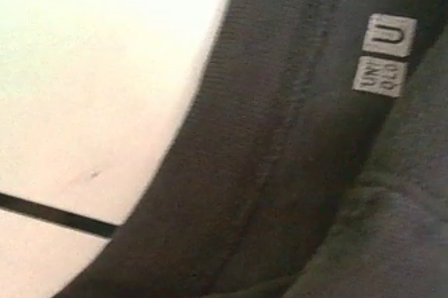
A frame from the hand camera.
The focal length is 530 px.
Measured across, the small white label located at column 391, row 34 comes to 1cm.
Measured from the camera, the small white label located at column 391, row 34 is 12cm away.
